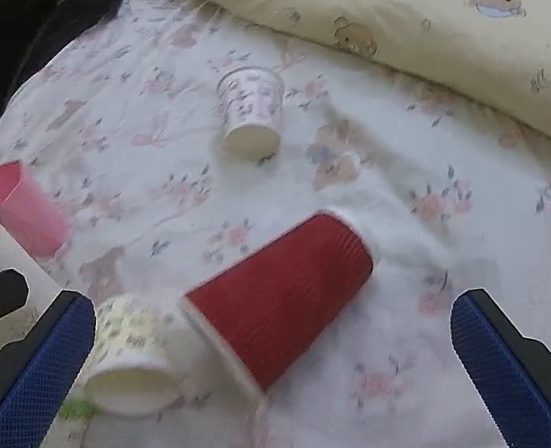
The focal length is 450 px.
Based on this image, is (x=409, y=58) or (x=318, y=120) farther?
(x=318, y=120)

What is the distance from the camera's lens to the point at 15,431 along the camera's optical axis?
0.07m

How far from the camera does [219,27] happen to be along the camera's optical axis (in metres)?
0.59

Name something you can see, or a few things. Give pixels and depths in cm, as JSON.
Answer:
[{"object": "red ribbed cup", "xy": [284, 303], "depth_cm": 27.0}]

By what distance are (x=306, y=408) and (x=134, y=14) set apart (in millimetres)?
719

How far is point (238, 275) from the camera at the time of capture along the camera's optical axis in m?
0.28

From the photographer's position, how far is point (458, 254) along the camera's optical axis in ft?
1.01

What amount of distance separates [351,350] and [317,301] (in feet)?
0.17

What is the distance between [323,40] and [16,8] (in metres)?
0.63

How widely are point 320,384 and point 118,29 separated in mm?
669

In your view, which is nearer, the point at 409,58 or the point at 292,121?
the point at 409,58

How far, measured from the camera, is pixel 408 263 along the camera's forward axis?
12.84 inches

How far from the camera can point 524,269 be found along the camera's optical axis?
0.922 ft

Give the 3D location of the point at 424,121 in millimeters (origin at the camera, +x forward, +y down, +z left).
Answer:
(378, -90, -135)

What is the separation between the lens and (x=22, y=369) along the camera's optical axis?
0.08m

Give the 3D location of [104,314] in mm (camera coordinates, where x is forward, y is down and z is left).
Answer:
(312, 70, 127)

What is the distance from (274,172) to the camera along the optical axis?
0.42m

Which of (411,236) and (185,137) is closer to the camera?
(411,236)
